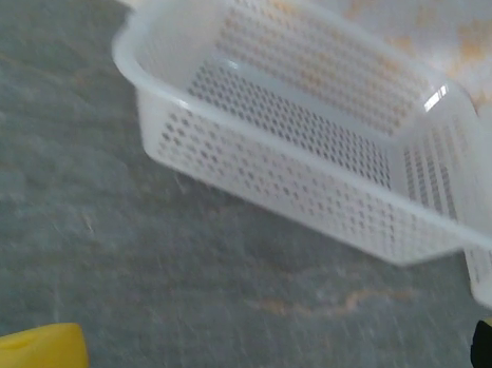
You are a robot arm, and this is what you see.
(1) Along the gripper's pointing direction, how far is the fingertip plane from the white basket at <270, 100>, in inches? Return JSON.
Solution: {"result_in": 16.4}
